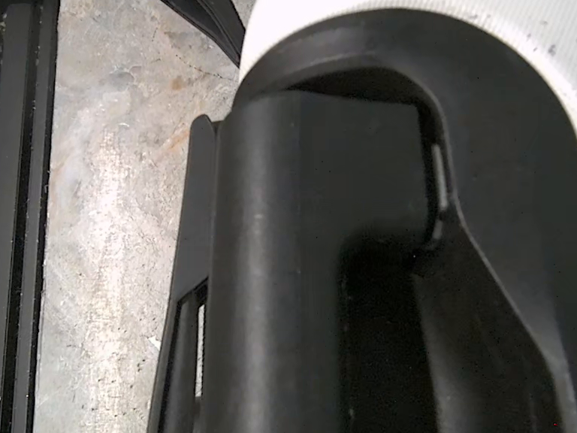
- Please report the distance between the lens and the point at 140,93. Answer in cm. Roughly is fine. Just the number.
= 38
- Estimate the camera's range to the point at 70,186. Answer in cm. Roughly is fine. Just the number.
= 36
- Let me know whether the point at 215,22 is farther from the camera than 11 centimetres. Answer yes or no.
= Yes
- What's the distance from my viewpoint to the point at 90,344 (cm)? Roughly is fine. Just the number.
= 33
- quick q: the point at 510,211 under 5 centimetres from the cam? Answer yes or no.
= No
